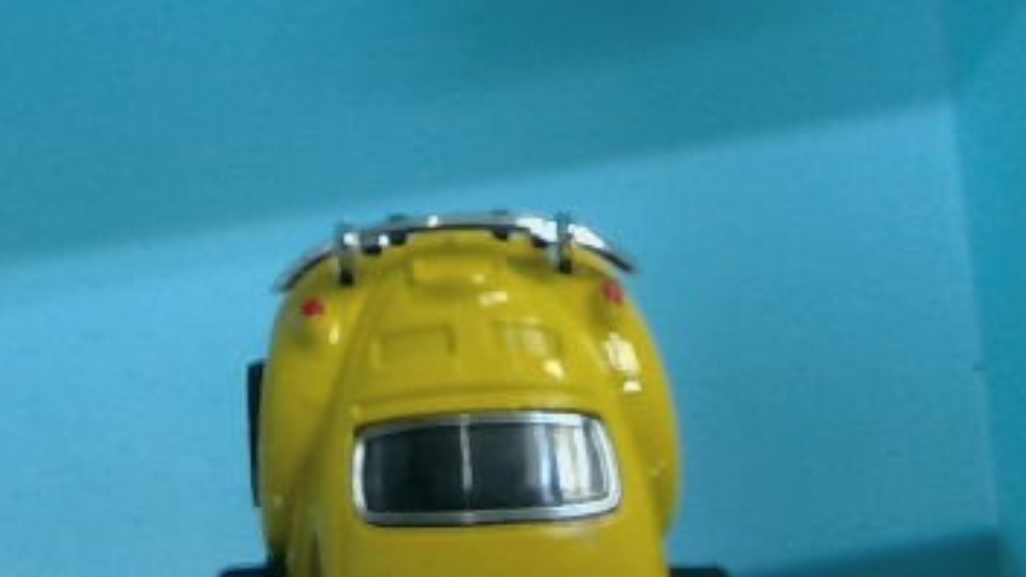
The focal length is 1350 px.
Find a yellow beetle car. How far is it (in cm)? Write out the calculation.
Pixel: (461, 418)
Endpoints: (266, 536), (663, 536)
Size in pixels = 663 - 266 = 397 px
Physical size ~ 4.3 cm
Distance from the camera = focal length * physical size / size in pixels = 1350 * 4.3 / 397 = 14.6 cm
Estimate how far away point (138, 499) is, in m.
0.292
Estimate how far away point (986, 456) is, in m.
0.293
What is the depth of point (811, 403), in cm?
29.1
